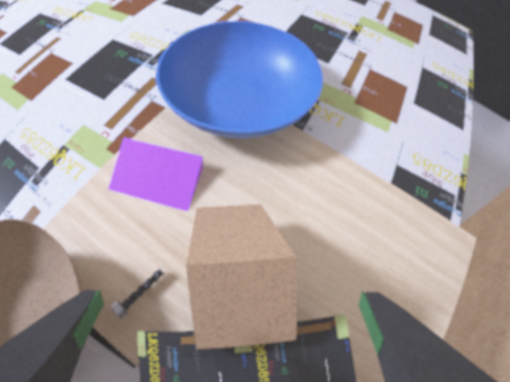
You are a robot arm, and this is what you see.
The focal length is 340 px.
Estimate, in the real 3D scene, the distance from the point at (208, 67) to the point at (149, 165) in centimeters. 14.6
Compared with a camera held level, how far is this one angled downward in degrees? 62
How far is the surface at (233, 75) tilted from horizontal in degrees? 2
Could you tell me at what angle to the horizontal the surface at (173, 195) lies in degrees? 20
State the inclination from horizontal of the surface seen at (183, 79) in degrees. 38
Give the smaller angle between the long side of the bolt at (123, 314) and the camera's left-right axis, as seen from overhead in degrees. 49
